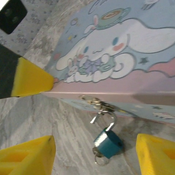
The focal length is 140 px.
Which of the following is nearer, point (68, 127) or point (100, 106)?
point (100, 106)

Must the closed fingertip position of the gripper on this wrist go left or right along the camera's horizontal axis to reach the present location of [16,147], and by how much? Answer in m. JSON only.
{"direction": "left", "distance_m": 0.043}

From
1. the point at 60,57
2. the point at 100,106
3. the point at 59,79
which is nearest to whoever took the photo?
the point at 100,106

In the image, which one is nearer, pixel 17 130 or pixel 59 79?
pixel 59 79

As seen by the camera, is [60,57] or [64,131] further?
[64,131]

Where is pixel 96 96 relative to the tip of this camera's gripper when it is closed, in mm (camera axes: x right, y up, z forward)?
(1, 29, 14)

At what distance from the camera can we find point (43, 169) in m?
0.076

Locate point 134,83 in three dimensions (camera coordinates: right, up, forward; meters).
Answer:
(0.027, 0.002, 0.082)

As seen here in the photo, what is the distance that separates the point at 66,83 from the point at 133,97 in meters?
0.070

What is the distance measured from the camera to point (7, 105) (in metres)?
0.464

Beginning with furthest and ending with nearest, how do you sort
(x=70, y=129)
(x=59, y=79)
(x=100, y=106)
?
(x=70, y=129) > (x=59, y=79) > (x=100, y=106)

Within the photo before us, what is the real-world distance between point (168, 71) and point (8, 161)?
0.092 meters

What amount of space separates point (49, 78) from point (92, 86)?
0.182ft

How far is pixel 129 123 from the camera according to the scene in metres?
0.154

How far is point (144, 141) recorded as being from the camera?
78 millimetres

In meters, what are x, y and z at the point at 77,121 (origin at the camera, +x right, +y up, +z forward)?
(-0.015, -0.051, 0.212)

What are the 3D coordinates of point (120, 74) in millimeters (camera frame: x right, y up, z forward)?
(22, 9, 93)

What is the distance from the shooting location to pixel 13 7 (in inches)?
6.61

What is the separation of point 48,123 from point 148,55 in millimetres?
223

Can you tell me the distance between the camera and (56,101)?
0.278m

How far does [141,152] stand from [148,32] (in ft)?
0.251

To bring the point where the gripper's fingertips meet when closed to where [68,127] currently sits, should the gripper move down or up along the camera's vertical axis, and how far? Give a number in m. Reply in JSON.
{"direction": "down", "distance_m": 0.026}

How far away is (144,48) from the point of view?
8.8cm

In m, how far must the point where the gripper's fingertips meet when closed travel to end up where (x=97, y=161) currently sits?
0.083

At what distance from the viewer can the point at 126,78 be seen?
0.287 feet

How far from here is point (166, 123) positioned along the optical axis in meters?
0.128

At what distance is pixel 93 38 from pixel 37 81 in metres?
0.068
